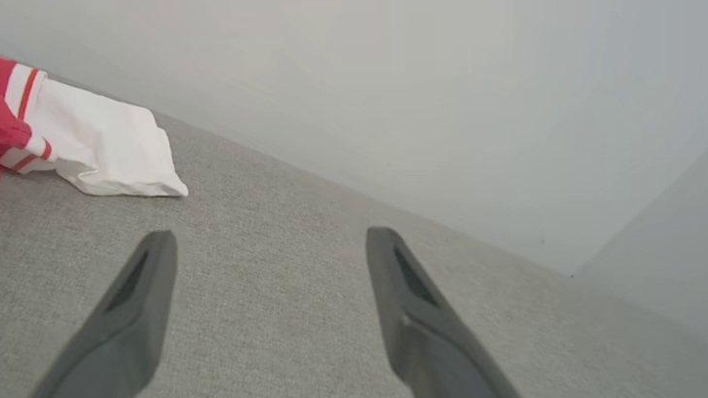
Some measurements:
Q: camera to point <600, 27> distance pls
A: 59.8 centimeters
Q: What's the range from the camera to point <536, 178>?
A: 73.1 centimeters
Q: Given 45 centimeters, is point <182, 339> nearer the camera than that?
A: yes
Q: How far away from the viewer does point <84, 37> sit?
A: 48.8 centimeters
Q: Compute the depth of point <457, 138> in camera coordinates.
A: 66.4 centimeters
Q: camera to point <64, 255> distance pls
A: 23.5 centimeters
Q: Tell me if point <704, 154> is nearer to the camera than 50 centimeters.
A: no
